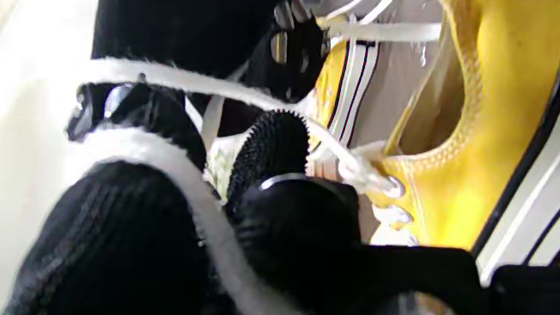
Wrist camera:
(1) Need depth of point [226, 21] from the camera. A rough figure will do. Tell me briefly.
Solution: The distance between the lens and point [226, 21] is 18 centimetres.
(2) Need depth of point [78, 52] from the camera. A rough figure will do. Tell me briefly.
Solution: The distance between the lens and point [78, 52] is 73 centimetres.
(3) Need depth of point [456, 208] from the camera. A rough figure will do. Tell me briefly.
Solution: The distance between the lens and point [456, 208] is 14 centimetres.
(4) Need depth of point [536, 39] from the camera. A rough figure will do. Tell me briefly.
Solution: The distance between the lens and point [536, 39] is 11 centimetres.
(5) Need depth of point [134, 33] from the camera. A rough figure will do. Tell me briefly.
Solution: The distance between the lens and point [134, 33] is 16 centimetres.
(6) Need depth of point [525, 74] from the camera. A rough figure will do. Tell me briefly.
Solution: The distance between the lens and point [525, 74] is 11 centimetres.
